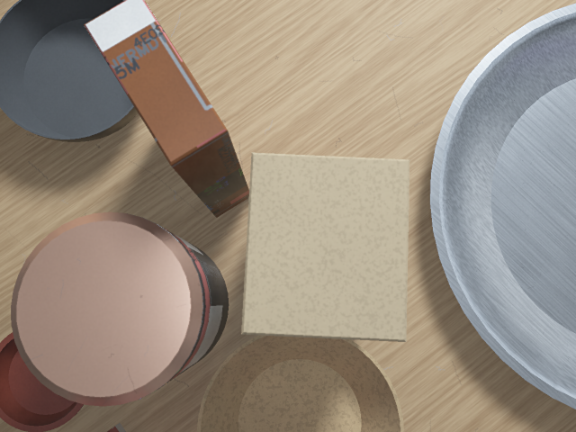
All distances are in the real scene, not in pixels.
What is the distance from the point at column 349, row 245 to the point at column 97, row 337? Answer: around 10.1cm
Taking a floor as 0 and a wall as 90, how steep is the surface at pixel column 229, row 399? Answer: around 53 deg
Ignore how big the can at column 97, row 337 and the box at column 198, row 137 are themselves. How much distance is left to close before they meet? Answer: around 2.0cm
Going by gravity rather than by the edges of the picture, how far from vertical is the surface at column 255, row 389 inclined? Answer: around 89 deg
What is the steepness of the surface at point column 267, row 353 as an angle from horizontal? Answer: around 54 deg
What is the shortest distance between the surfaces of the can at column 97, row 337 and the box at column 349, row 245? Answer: around 1.7cm
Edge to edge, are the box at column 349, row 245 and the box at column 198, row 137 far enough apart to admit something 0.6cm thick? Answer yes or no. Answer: yes
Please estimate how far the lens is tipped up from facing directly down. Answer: around 8 deg
